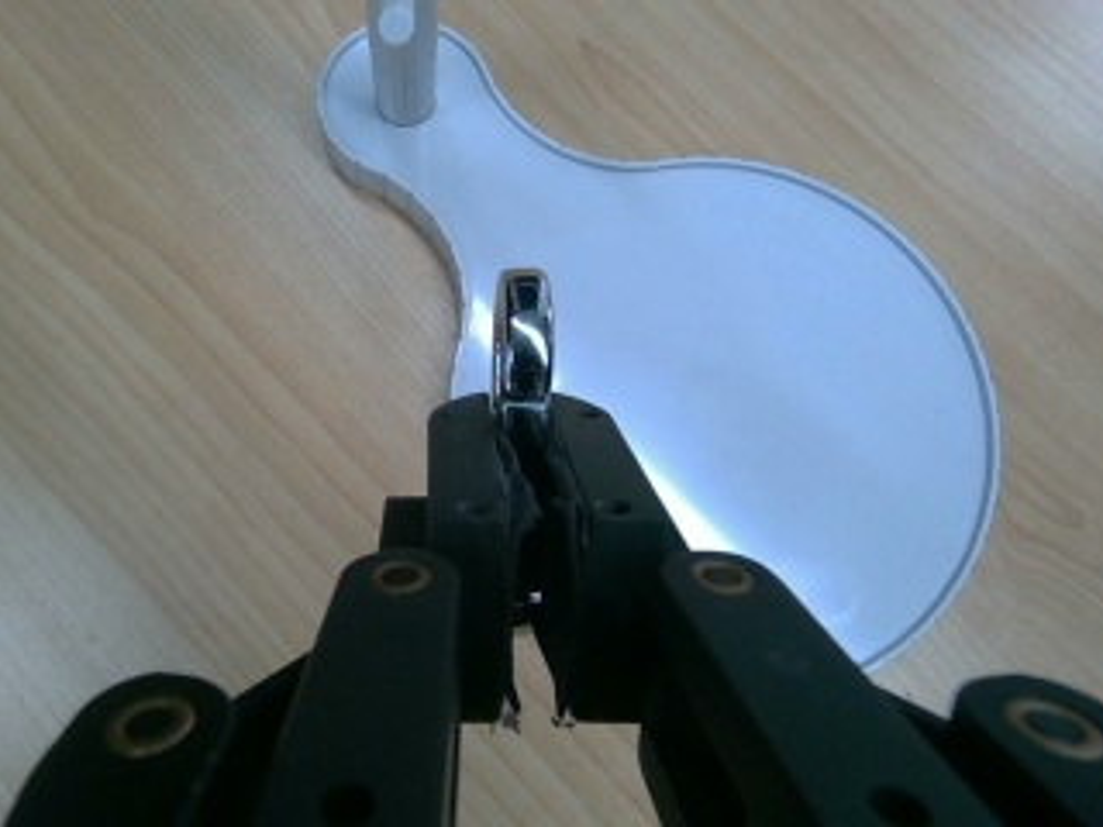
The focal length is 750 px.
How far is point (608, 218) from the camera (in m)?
0.242
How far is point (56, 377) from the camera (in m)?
0.241
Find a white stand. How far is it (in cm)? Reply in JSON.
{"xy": [770, 342], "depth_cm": 23.6}
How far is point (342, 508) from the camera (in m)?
0.235
